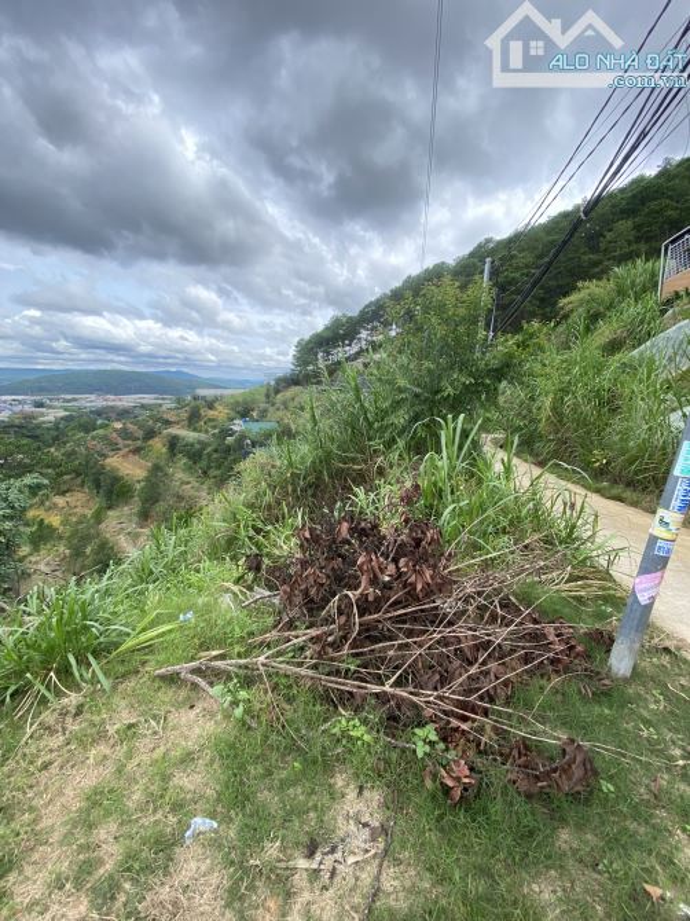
* **distance camera to the pile of dry branch:** 6.0 feet
